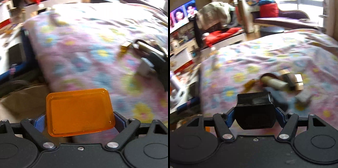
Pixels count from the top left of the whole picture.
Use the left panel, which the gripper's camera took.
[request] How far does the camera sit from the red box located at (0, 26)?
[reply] 20.2 inches
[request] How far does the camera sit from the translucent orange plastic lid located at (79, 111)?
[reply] 4.8 inches
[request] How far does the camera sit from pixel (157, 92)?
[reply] 8.4 inches
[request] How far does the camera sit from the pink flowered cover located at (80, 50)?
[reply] 11.0 inches
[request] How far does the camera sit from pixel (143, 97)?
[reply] 8.2 inches
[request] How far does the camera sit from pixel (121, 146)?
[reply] 2.3 inches
